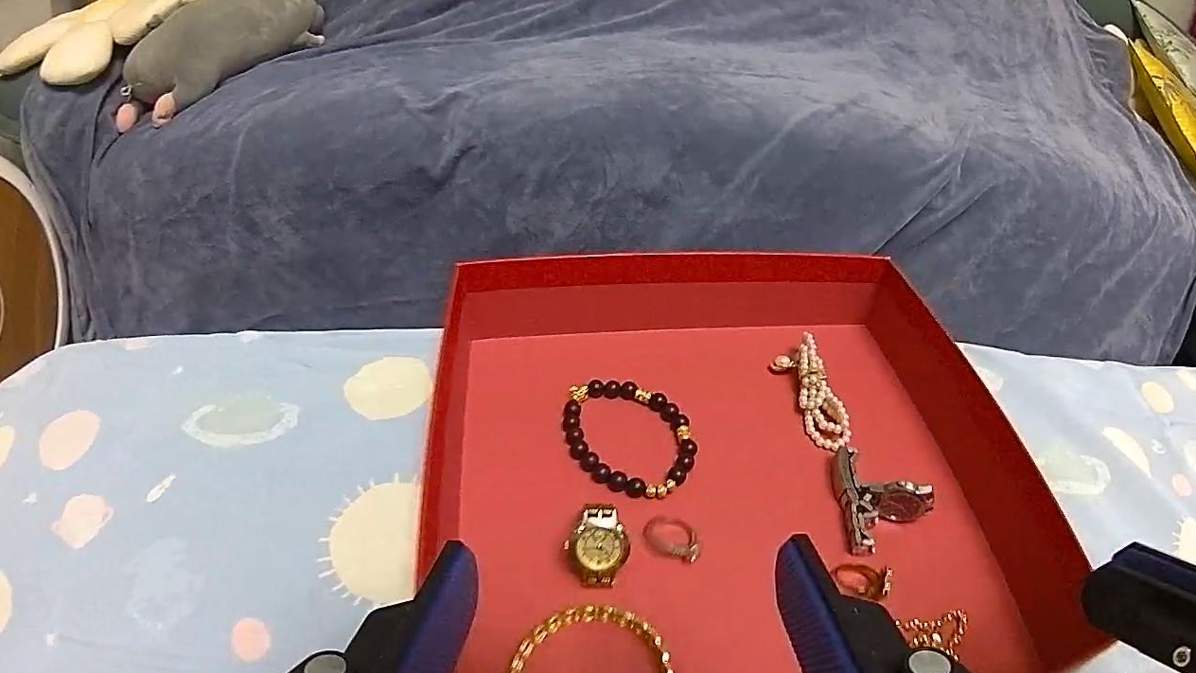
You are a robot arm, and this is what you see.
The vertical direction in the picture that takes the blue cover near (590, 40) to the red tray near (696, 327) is down.
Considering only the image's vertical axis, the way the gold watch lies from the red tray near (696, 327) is down.
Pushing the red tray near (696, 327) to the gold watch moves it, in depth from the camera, closer
